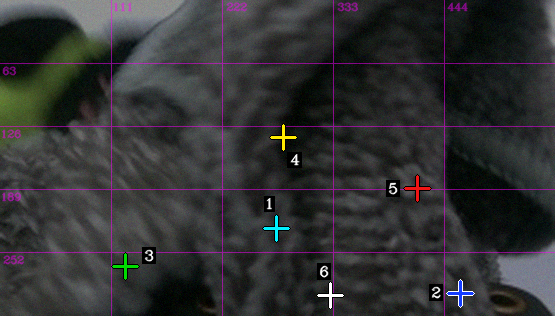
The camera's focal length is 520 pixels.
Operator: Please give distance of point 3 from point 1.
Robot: About 1 inch, straight-line.
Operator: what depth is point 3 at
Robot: 3 inches.
